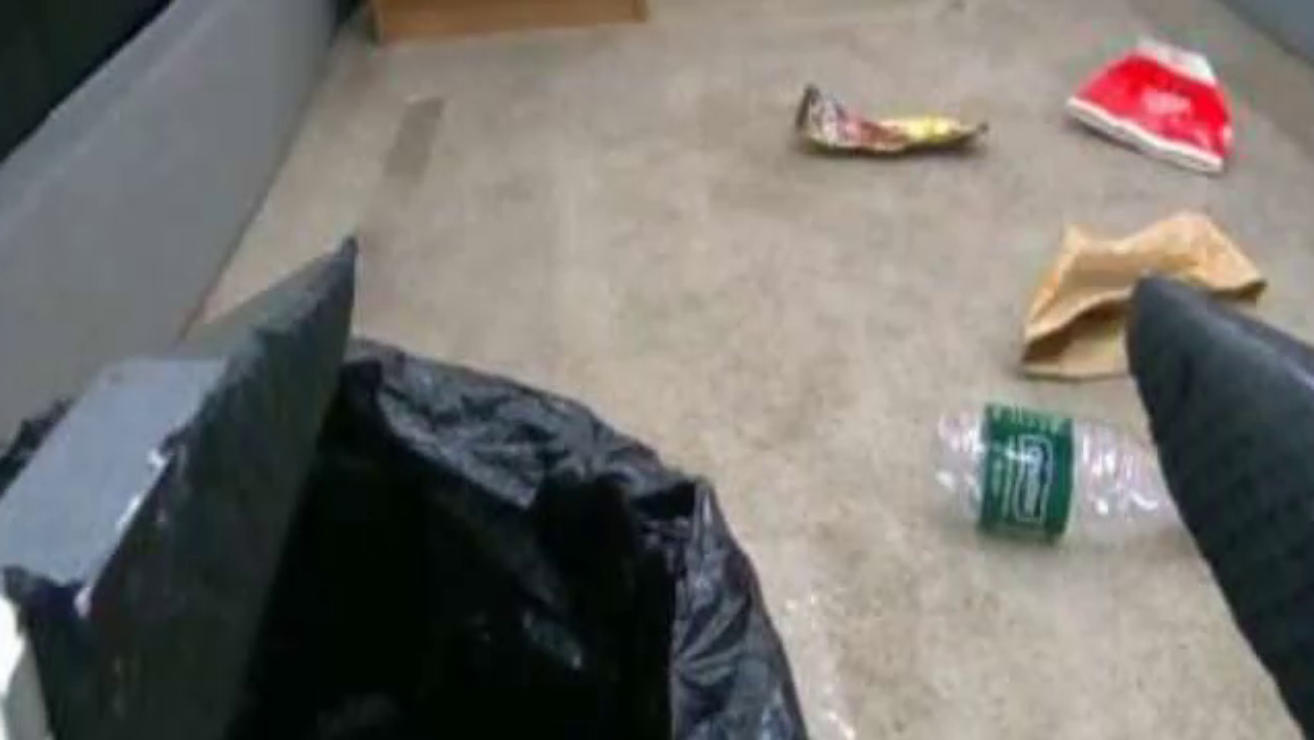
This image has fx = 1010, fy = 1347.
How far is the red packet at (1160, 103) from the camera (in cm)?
106.7
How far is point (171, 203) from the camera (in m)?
0.892
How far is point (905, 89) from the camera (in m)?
1.235
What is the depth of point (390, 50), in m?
1.444
